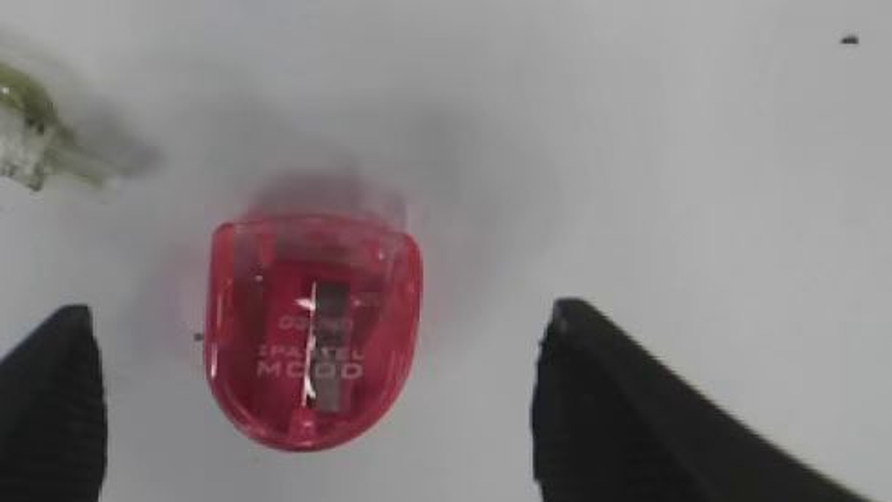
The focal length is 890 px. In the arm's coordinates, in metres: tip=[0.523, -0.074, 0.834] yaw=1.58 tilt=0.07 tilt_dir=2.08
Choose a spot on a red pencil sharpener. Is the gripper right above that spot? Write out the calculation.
Red pencil sharpener: pixel (311, 334)
Where the gripper would land: (299, 203)
Error right in the image ≈ 0.001 m
Error up in the image ≈ -0.018 m
Image right, in the arm's axes = (cos(yaw), sin(yaw)) = (cos(1.58), sin(1.58)) = (-0.009, 1.000)
Image up, in the arm's axes = (-sin(yaw), cos(yaw)) = (-1.000, -0.009)
Move = error right × image right + error up × image up = 0.001 × (-0.009, 1.000) + (-0.018) × (-1.000, -0.009) = (0.018, 0.001) m
New position = tip + move = (0.523, -0.074) + (0.018, 0.001) = (0.541, -0.073) m
Length of the move = √(0.018² + 0.001²) = 0.018 m
Lined up (within 0.02 m)? 0.018 < 0.02, so yes
